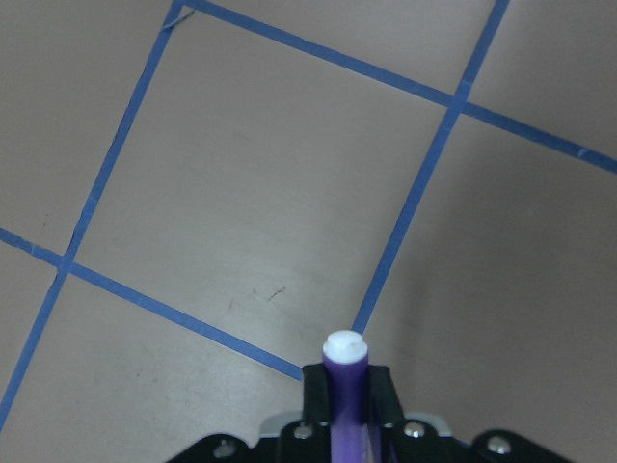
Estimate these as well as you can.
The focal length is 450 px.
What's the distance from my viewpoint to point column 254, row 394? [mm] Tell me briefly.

Close to 353 millimetres.

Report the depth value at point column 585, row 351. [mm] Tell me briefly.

Estimated at 332 millimetres.

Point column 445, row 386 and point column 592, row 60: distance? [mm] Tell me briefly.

roughly 270 millimetres

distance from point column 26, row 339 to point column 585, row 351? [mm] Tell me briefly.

~443 millimetres

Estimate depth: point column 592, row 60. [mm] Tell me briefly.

About 335 millimetres.

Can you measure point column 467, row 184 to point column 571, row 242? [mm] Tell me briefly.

Just about 88 millimetres.

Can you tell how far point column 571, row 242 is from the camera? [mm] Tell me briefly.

Estimated at 334 millimetres.

